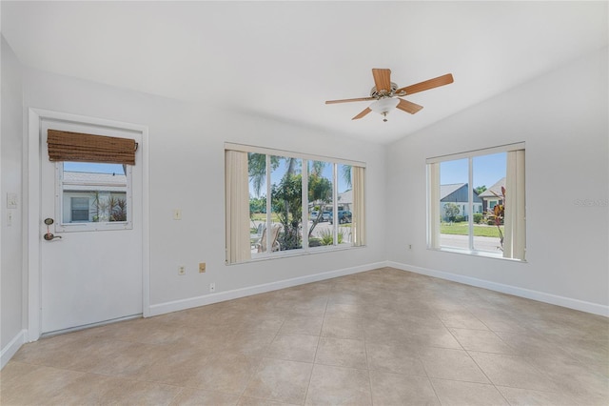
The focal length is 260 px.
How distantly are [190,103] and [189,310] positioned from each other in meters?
2.57

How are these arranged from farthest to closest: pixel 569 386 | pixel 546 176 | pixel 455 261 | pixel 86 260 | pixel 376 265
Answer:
pixel 376 265, pixel 455 261, pixel 546 176, pixel 86 260, pixel 569 386

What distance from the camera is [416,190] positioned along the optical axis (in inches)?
195

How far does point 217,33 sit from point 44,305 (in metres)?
3.05

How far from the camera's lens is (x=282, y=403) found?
1650 mm

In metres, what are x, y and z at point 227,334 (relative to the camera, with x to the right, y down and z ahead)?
(-0.75, 1.30, 2.54)

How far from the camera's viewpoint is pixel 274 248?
4.12 metres

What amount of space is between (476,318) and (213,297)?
316 centimetres

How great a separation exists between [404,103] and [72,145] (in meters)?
3.45

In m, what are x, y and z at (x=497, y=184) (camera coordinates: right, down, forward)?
(3.00, -0.29, 4.02)

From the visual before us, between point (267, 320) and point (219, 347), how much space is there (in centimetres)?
65

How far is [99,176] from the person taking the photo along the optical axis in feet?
9.16

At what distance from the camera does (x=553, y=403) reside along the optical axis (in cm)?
164

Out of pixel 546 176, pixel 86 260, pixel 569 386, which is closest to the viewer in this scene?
pixel 569 386

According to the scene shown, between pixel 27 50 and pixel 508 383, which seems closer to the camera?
pixel 508 383

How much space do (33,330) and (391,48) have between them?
14.3ft

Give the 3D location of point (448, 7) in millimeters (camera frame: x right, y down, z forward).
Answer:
(1227, -1665, 2199)

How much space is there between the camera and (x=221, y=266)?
3457 millimetres

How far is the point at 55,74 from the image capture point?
253cm

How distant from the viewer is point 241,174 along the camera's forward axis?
365 cm

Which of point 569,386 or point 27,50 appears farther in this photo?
point 27,50

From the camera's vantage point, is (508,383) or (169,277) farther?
(169,277)

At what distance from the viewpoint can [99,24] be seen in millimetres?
2043
